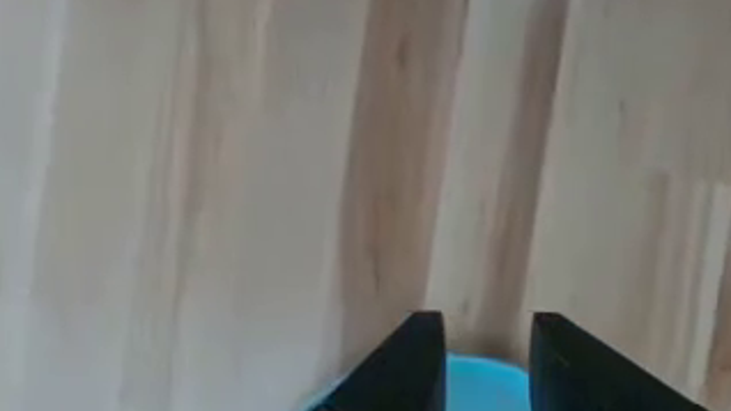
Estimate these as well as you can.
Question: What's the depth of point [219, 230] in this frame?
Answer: 13.5 inches

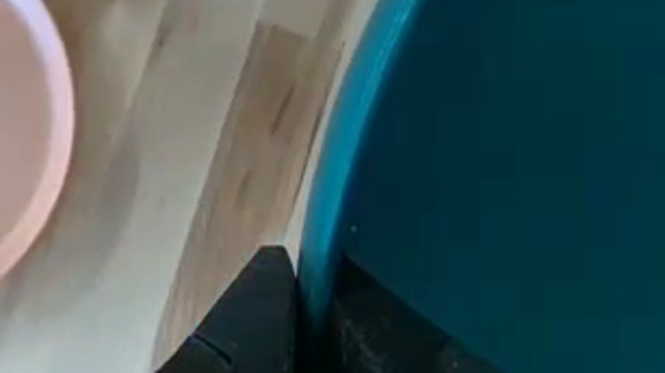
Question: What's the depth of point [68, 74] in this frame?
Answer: 11.5 inches

